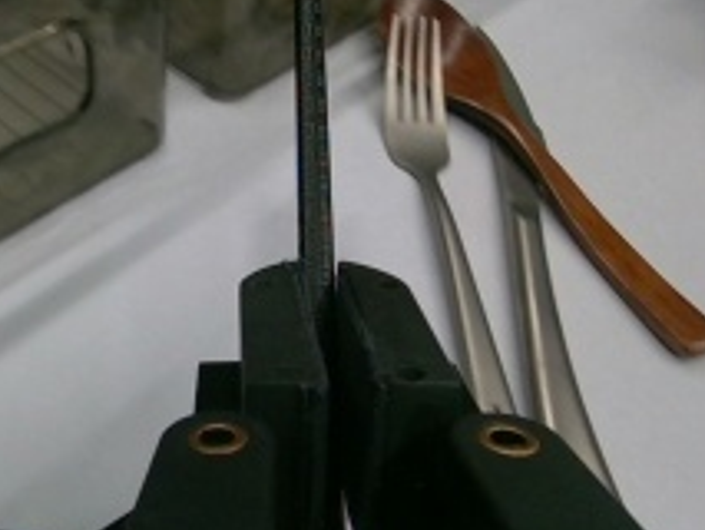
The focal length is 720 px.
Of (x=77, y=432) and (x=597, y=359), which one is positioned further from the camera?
(x=597, y=359)

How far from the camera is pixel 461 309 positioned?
220 mm

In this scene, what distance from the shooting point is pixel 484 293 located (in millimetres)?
231

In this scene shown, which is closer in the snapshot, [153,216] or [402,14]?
[153,216]

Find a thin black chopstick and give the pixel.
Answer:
(312, 81)

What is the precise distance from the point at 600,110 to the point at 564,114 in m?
0.017

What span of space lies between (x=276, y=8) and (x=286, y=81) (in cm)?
3.5

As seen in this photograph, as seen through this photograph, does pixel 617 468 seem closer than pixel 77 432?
No

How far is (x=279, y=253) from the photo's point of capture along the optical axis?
22.5 centimetres

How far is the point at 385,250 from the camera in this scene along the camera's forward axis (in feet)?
0.772

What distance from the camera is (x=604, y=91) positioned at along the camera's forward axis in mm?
321

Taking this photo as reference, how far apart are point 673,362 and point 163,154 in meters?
0.175

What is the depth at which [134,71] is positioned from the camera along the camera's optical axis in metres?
0.209

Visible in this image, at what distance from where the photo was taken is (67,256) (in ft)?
0.677

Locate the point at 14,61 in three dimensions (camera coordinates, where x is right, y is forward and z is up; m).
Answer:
(-0.126, 0.255, 0.076)

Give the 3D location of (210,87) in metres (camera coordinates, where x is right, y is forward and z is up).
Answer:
(-0.053, 0.265, 0.066)

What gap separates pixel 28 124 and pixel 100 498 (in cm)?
13.7

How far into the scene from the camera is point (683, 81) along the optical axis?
0.339 meters
